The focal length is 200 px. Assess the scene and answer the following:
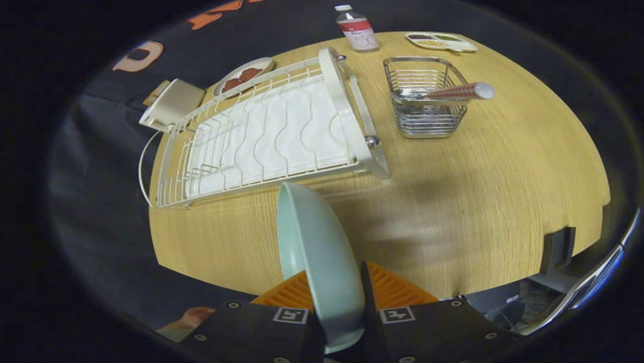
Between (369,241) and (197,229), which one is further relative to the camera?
(197,229)

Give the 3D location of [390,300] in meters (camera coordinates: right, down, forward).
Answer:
(0.034, 0.069, 0.083)

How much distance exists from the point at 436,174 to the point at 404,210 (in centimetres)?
6.5

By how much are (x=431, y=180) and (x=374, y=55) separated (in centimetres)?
28.8

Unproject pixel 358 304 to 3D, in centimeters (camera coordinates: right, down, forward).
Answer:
(1.7, 7.1, 8.5)

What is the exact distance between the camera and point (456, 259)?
18.4 cm

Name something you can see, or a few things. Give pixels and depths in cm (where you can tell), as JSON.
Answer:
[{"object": "white wire dish rack", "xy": [265, 133]}, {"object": "pale green plate", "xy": [317, 256], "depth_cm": 9.5}, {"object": "wooden table", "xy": [483, 199], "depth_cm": 18.9}, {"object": "divided dish", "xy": [441, 40]}, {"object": "small bottle", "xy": [359, 27]}, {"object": "spoon", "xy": [454, 93]}]

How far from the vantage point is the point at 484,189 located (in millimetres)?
191

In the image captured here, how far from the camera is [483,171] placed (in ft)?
0.644

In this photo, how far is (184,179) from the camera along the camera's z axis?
1.377ft

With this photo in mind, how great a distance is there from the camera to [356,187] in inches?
10.11

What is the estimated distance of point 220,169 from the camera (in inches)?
14.15

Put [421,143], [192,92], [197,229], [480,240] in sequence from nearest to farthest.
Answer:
[480,240] → [421,143] → [197,229] → [192,92]

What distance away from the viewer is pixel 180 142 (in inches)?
19.28

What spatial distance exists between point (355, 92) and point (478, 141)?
0.195 metres

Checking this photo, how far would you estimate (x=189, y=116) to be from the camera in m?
0.385

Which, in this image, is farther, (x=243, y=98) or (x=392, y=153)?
(x=243, y=98)

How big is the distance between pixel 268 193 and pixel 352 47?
1.161 feet
